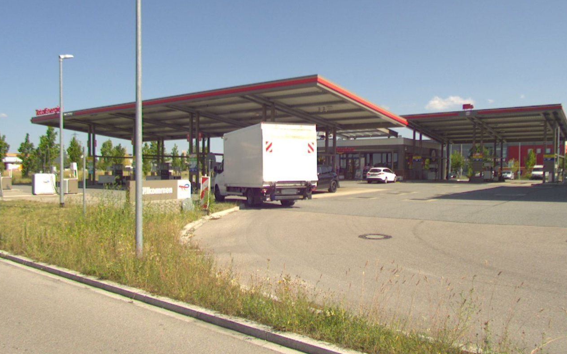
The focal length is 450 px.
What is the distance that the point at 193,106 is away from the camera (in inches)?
1243

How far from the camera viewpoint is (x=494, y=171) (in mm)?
49969

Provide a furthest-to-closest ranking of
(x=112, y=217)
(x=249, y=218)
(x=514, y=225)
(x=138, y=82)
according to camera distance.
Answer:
1. (x=249, y=218)
2. (x=514, y=225)
3. (x=112, y=217)
4. (x=138, y=82)

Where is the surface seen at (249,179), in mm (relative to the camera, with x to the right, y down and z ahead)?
(-1373, 81, 17611)

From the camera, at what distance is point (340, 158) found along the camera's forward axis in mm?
51264

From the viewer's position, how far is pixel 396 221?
1367 centimetres

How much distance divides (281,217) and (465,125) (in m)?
37.6

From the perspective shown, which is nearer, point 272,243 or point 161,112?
point 272,243

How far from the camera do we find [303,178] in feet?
55.1

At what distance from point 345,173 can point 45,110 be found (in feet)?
102

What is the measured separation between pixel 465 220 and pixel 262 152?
280 inches

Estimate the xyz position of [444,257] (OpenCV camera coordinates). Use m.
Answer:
(2.98, 1.45, 8.37)

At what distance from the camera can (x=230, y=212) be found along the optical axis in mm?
16038

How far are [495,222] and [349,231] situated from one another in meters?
4.61

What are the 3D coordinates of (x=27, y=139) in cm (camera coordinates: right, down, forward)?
(-3354, -471, 5713)

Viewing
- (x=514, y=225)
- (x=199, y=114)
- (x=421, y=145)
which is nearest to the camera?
(x=514, y=225)

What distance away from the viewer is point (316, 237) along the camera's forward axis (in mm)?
11044

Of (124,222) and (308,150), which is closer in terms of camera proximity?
(124,222)

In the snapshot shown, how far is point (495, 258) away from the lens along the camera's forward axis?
8.14 m

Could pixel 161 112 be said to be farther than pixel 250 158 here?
Yes

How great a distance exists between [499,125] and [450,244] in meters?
40.2

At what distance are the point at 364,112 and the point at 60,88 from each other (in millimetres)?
19921

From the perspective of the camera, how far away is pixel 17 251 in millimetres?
9017
